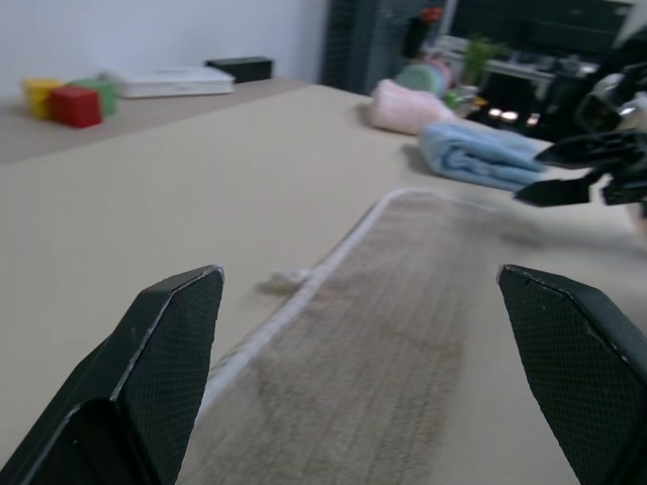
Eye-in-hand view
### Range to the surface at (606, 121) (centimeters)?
It's 35.3 cm away.

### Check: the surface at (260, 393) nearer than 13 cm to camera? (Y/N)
N

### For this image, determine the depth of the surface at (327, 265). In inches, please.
I'd say 11.6 in.

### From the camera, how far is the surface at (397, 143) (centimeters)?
60.7 cm.

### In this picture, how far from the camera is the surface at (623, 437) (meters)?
0.060 m from the camera.

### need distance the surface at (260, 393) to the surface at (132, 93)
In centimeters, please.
Around 57.3 cm.

